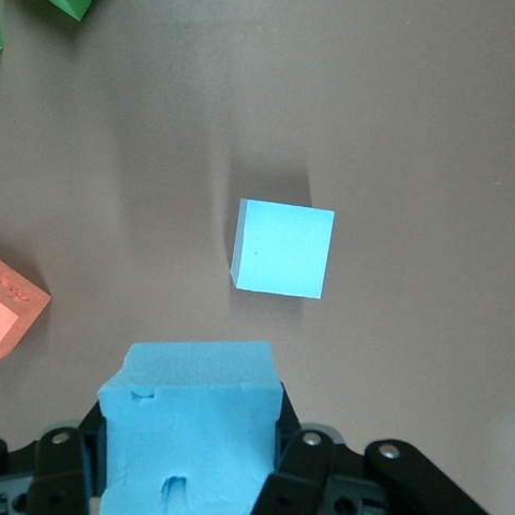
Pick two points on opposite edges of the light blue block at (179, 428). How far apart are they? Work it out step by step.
Real size ≈ 5.4 cm
Endpoints: (106, 428), (279, 428)
Apparent size = 279 - 106 = 173 px
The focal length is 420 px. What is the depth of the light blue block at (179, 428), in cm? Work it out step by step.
Distance from the camera = focal length × real size / apparent size = 420 × 5.4 / 173 = 13.1 cm
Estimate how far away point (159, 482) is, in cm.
12.9
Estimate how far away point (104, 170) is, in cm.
32.8
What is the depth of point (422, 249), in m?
0.348
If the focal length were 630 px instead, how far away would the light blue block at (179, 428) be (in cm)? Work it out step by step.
Distance from the camera = focal length × real size / apparent size = 630 × 5.4 / 173 = 19.7 cm
